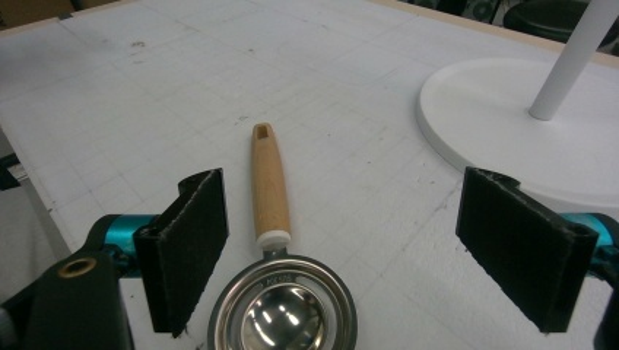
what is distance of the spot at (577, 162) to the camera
23.1 centimeters.

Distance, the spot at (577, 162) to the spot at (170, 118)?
33.8 centimeters.

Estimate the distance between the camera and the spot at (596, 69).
34.9 centimeters.

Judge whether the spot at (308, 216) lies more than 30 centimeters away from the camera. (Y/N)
N.

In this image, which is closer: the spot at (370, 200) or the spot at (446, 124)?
The spot at (370, 200).

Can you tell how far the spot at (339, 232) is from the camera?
20.7 centimeters.

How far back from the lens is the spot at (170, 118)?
29.9 centimeters.

